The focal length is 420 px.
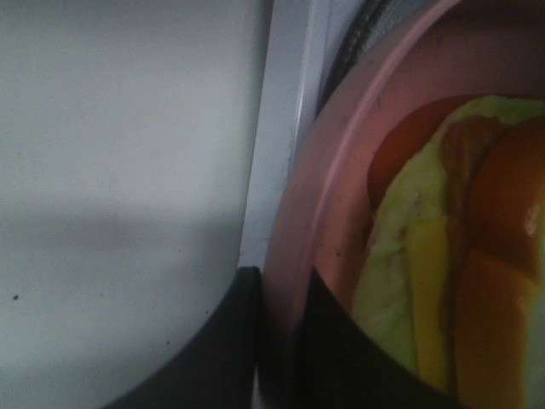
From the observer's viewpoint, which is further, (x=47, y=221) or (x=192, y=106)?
(x=192, y=106)

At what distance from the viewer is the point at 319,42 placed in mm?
140

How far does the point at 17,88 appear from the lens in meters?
0.144

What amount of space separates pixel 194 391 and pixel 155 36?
13.7cm

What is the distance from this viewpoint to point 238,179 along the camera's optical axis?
0.184 m

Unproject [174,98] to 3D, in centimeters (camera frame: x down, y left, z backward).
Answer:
(-3.5, 3.9, -16.8)

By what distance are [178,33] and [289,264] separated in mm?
116

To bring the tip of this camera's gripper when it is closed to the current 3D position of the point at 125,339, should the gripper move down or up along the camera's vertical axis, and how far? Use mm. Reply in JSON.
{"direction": "down", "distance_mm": 28}

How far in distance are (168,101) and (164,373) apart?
11.9cm

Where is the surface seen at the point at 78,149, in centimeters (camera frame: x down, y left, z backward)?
(-1.4, 7.0, -15.4)

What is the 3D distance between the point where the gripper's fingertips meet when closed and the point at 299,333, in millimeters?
33

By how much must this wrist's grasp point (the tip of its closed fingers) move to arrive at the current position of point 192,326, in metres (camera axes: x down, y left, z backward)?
(0.027, 0.034, -0.060)

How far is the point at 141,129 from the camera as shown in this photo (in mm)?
164

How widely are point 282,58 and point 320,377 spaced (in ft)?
0.370

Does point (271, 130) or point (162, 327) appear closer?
point (271, 130)

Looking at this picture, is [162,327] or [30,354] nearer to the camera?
[30,354]

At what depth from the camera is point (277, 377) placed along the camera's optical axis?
9.0cm

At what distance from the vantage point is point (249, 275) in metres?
0.109

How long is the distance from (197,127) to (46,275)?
0.256ft

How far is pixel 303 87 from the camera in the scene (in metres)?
0.139

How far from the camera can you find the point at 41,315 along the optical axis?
153 mm

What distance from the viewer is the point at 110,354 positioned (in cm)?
16.6

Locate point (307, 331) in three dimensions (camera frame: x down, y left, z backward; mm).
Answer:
(28, -7, -85)

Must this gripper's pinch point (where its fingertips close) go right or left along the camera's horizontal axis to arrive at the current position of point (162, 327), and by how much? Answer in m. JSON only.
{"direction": "left", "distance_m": 0.045}
